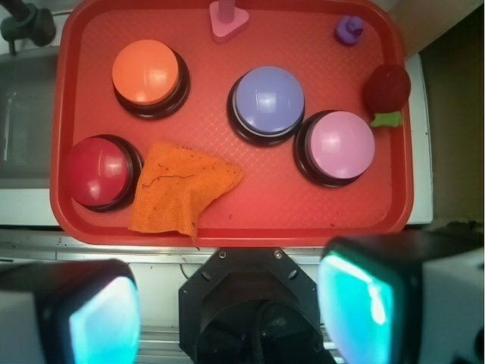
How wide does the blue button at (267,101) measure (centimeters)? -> 7.7 centimeters
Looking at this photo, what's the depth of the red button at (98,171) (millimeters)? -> 246 millimeters
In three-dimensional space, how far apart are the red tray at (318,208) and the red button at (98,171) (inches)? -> 9.5 inches
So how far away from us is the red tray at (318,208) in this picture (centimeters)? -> 29.0 centimeters
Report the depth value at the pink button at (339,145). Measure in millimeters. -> 260 millimeters
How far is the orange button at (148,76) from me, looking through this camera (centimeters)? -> 25.9 centimeters
